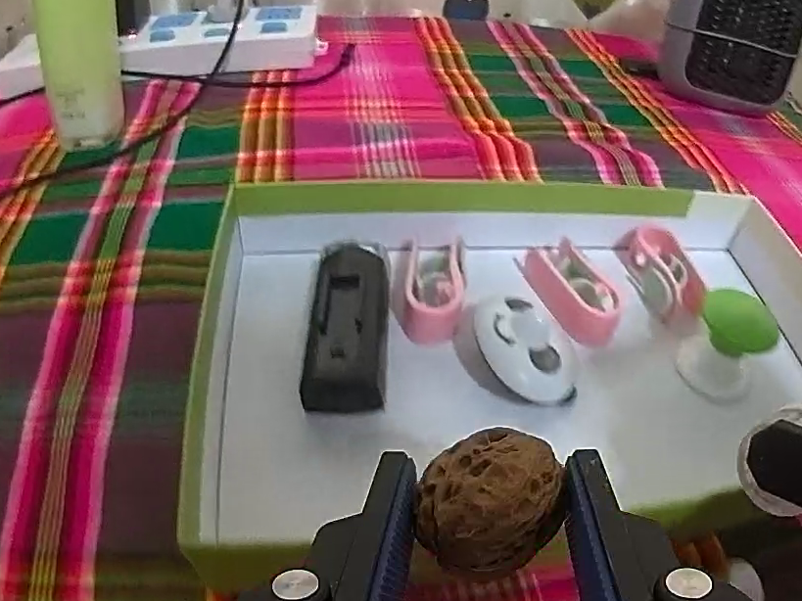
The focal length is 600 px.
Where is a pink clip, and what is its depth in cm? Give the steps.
Pixel: (578, 297)
Endpoints: (536, 248), (612, 336)
Size in pixels = √((612 − 536)² + (336 − 248)²) = 116 px
True size ≈ 4.7 cm
Depth = focal length × true size ÷ size in pixels = 600 × 4.7 ÷ 116 = 24.3 cm
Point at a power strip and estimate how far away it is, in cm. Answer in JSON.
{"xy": [181, 44], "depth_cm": 33.9}
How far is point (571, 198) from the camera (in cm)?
25.2
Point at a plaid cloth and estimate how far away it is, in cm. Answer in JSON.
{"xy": [18, 411], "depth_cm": 16.7}
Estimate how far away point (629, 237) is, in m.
0.273
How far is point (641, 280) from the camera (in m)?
0.256
